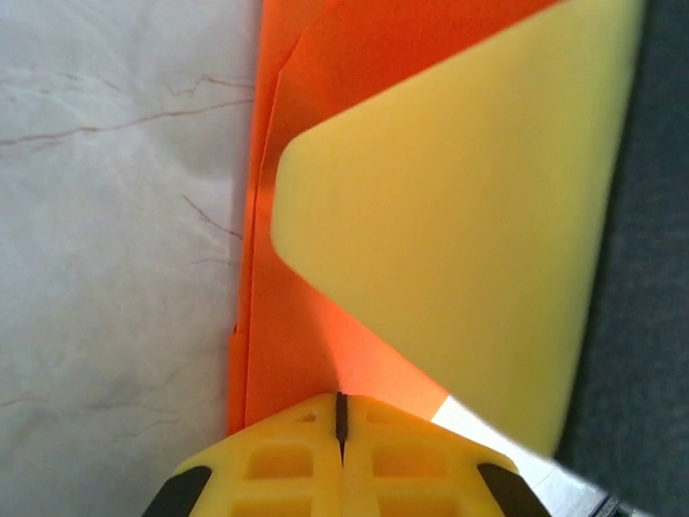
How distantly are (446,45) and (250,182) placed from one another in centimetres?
5.5

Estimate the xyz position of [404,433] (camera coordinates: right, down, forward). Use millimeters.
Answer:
(11, 30, 72)

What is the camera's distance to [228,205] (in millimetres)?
67

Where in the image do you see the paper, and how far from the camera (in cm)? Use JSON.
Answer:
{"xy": [307, 323], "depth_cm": 8.2}

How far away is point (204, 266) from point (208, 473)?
0.031 m

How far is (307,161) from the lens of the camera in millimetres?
51

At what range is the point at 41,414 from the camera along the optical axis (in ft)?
0.184

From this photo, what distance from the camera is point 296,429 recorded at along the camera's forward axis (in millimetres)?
74

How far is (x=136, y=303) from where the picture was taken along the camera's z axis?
2.40 inches

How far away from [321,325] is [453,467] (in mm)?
35

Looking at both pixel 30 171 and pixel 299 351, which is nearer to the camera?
pixel 30 171

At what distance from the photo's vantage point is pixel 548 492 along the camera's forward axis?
23.2 centimetres

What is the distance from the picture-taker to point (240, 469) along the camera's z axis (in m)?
0.063

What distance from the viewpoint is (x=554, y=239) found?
0.030 m

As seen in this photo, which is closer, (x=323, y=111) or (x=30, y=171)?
(x=30, y=171)

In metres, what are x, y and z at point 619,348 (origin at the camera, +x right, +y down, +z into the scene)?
(0.020, 0.006, 0.030)

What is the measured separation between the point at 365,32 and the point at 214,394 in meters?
0.070

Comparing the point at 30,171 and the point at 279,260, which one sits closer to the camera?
the point at 30,171
